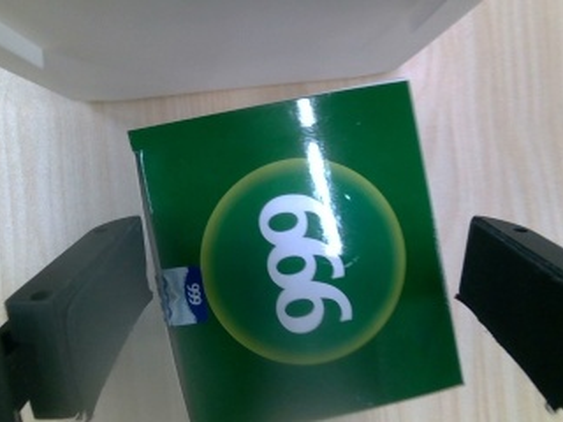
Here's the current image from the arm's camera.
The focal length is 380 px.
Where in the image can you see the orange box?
I'd need a view that shows the orange box, and this one doesn't.
Which is nearer to the camera, would you say: point (363, 139) or point (537, 64)? Reply in plain English.
Between point (363, 139) and point (537, 64), the one closer to the camera is point (363, 139).
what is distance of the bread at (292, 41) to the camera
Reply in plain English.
I don't see any bread in this image.
Where in the image do you see the box, and how far from the camera (in centimetres)?
(303, 271), 10.0 centimeters
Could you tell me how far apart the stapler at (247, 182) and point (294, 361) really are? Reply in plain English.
I don't see a stapler.
